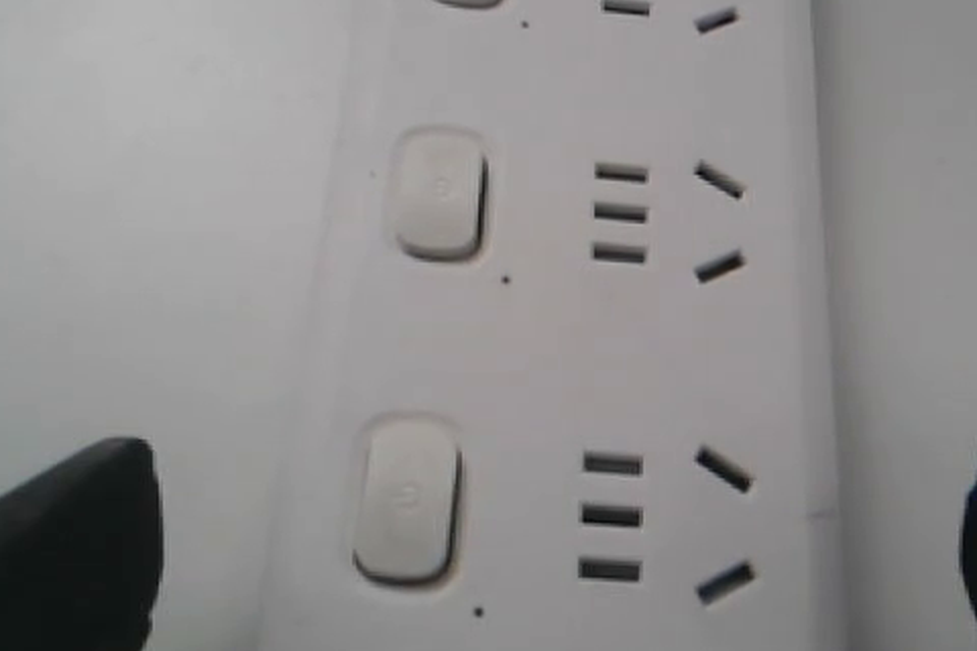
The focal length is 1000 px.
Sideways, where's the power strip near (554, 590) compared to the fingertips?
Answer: Left 0.2 cm.
